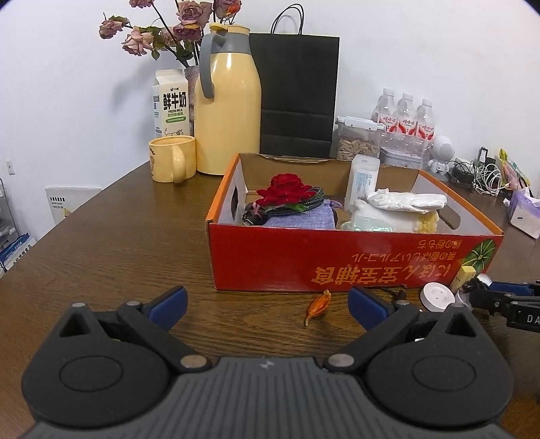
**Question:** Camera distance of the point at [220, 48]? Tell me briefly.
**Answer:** I'd say 38.6 centimetres.

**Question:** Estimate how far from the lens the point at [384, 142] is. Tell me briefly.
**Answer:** Around 60.6 centimetres.

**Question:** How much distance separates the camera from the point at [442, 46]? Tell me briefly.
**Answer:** It's about 47.0 centimetres away.

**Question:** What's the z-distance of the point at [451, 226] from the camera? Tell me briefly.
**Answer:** I'd say 29.7 centimetres.

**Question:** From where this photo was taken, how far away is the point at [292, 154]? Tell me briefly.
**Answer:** It's 59.5 centimetres away.

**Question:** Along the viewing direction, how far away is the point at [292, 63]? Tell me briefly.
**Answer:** 49.7 centimetres.

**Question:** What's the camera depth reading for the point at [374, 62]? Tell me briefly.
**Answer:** It's about 54.7 centimetres away.

